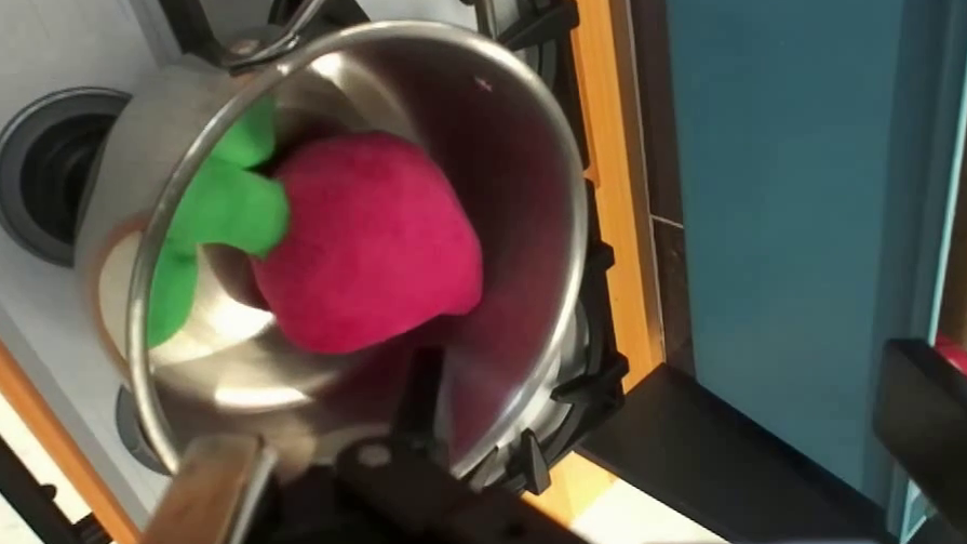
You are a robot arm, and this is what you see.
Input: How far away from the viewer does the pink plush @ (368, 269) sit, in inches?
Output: About 8.7in.
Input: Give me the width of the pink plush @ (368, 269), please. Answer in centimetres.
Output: About 6.1cm.
